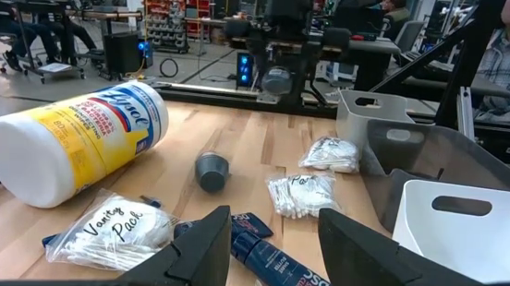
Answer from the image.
| jaw tip to the white packet at (112, 232) distance | 8.4 in. |
| jaw tips to the dark tube at (287, 279) forward along the gripper's pointing direction | 4.6 in. |
| the dark tube at (287, 279) left-right relation to gripper | Right. |
| gap fingertips the canister at (75, 137) | 11.4 in. |
| Vertical direction from the gripper axis to the dark tube at (287, 279) in wrist view | Down. |
